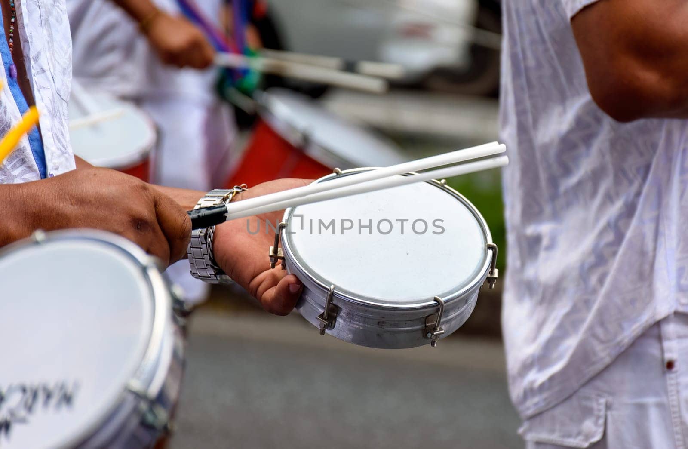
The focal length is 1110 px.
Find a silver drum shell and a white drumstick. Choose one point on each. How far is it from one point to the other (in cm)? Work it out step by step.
Silver drum shell: at (385, 317), depth ≈ 78.8 cm
White drumstick: at (373, 186), depth ≈ 82.0 cm
Gap across the image ≈ 9.4 cm
Depth gap = 82.0 − 78.8 = 3.2 cm
Total distance = √(gap across the image² + depth gap²) = √(9.4² + 3.2²) = 9.9 cm
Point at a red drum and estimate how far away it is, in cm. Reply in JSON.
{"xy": [305, 143], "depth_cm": 153.5}
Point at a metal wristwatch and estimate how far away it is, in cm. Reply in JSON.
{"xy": [206, 240], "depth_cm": 91.0}
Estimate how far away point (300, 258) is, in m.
0.814
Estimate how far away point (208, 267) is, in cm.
92.5
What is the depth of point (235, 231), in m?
0.929
